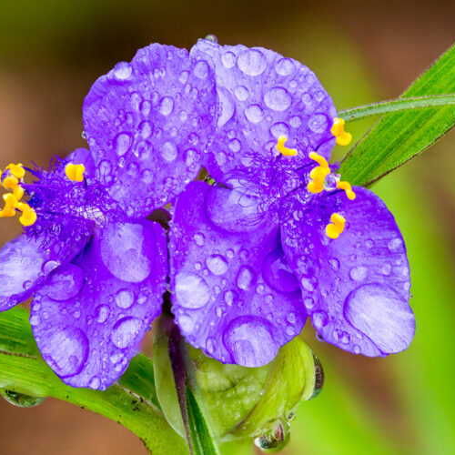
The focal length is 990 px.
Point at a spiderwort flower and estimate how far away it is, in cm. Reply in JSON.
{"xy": [106, 216], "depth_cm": 10.9}
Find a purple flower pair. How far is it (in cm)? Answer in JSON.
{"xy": [214, 229], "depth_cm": 10.6}
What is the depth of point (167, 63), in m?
0.108
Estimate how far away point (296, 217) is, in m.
0.110
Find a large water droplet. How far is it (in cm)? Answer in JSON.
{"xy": [381, 317], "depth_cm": 10.5}
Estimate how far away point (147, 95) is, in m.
0.108
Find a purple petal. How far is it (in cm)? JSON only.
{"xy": [229, 280], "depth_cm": 10.4}
